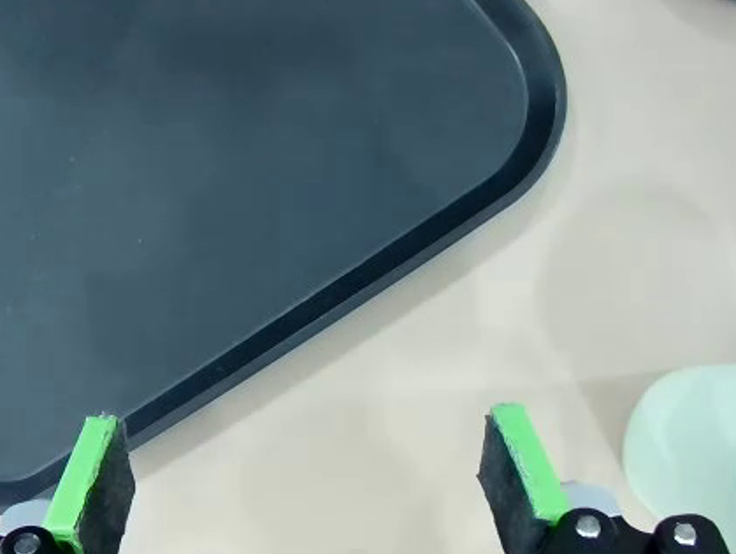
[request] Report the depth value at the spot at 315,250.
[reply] Maybe 10 inches.
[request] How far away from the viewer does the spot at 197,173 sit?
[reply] Estimated at 10 inches.
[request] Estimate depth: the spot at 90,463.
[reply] I'd estimate 4 inches.
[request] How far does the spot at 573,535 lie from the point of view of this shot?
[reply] It's about 4 inches away.
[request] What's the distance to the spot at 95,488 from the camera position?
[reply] 4 inches or so.
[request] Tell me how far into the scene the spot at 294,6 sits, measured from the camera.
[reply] I'd say 10 inches.
